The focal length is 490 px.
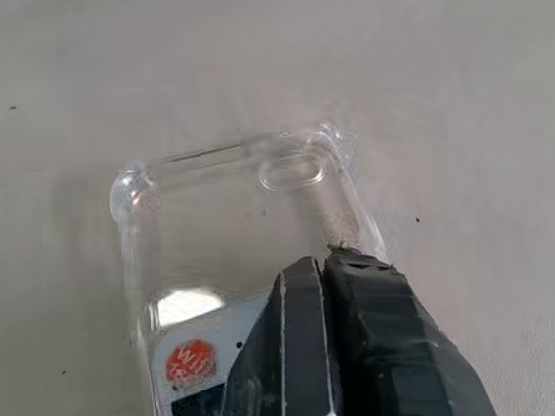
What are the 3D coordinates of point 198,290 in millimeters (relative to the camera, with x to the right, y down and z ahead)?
(-17, 18, 106)

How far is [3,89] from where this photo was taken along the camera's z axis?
0.424ft

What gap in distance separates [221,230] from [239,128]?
27mm

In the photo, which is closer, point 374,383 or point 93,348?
point 374,383

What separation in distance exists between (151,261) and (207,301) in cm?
1.6

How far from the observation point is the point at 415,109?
122 millimetres

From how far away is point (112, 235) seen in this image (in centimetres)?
11.0

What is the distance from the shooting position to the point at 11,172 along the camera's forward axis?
118 mm

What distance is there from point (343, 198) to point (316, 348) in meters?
0.055

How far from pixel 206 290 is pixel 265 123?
0.143 ft

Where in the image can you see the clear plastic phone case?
(231,201)

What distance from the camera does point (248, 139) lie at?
120 mm

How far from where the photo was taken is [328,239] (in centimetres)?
11.0

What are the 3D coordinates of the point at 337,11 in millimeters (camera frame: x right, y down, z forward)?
(16, -54, 136)

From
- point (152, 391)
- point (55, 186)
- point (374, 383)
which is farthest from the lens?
point (55, 186)

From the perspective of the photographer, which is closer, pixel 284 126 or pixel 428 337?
pixel 428 337

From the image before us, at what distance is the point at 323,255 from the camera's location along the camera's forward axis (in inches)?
4.28

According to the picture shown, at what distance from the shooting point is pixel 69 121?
0.123m
